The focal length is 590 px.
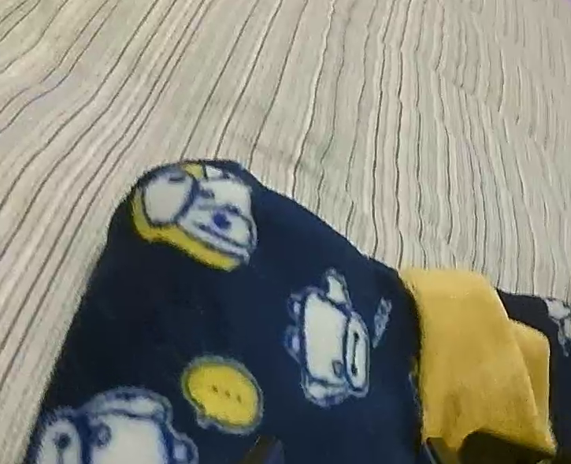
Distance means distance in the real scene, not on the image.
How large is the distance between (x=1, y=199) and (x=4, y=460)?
0.124 metres

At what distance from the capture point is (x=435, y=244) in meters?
0.425

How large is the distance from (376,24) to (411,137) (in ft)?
0.584

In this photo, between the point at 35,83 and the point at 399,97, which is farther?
the point at 399,97

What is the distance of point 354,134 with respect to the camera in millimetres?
449

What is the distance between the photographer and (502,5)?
2.975ft

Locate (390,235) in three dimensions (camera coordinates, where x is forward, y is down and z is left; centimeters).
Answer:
(39.5, 0.2, -7.1)

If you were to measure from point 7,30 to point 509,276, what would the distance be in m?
0.414

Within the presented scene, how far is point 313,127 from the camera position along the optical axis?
42.8 cm

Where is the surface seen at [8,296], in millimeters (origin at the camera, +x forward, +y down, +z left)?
(229, 24, 118)

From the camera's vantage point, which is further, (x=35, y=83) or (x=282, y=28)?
(x=282, y=28)

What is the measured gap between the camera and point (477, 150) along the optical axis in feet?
1.764

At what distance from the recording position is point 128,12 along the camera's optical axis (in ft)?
1.340

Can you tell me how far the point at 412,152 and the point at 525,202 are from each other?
14.0cm

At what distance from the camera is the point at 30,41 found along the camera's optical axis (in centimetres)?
34.8

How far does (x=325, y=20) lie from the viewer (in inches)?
21.26

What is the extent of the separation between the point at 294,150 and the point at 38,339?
23.1 centimetres

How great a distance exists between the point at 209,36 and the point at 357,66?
0.148m

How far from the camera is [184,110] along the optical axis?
37.4cm

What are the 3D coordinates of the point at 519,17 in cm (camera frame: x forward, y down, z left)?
(91.2, -38.0, -38.9)
